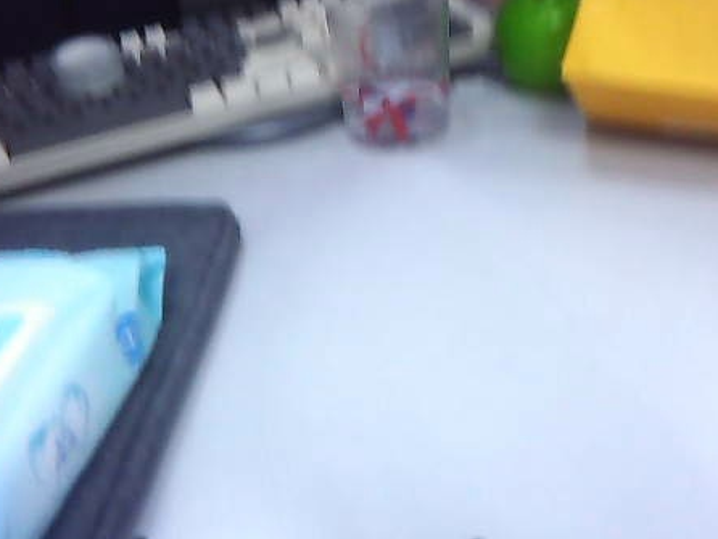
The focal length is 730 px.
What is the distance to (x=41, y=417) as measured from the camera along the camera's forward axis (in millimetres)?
230

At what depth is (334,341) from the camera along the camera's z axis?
1.107 feet

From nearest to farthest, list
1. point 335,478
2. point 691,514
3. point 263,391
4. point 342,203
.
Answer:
point 691,514 < point 335,478 < point 263,391 < point 342,203

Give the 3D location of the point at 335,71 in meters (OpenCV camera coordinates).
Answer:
(-0.017, -0.141, 0.518)

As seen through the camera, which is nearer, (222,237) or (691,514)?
(691,514)

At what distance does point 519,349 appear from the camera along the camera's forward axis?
0.317m

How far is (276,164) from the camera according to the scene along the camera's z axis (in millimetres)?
495

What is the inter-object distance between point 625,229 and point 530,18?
192 millimetres

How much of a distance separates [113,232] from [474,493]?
0.240 meters

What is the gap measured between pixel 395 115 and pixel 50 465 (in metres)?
0.317

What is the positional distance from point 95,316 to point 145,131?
9.97 inches

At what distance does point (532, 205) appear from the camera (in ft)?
1.358

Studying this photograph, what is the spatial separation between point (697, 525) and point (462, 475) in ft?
0.257

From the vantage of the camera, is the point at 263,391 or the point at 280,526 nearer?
the point at 280,526

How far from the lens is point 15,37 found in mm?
602

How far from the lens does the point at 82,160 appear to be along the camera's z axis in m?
0.487

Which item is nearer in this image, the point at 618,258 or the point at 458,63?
the point at 618,258

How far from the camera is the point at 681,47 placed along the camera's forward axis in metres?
0.383

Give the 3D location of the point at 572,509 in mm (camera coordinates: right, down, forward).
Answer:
(73, 82, 249)

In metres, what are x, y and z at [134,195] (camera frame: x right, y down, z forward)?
(-0.147, -0.049, 0.483)

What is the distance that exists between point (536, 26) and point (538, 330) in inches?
10.26

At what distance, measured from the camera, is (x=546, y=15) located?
1.611 feet

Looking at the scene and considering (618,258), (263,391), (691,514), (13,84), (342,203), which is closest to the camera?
(691,514)
